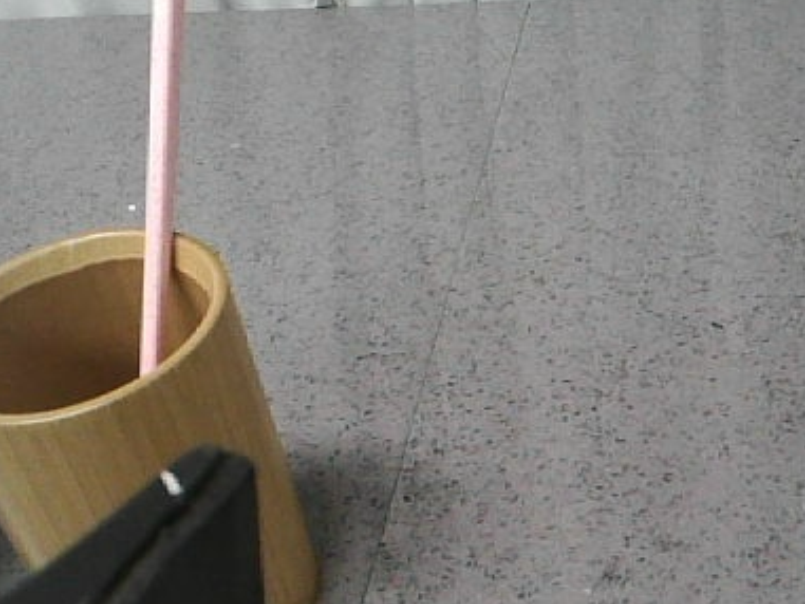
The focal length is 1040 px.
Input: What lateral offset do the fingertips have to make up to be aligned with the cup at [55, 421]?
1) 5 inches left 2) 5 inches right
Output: 1
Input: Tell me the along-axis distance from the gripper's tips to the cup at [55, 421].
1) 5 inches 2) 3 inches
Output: 1
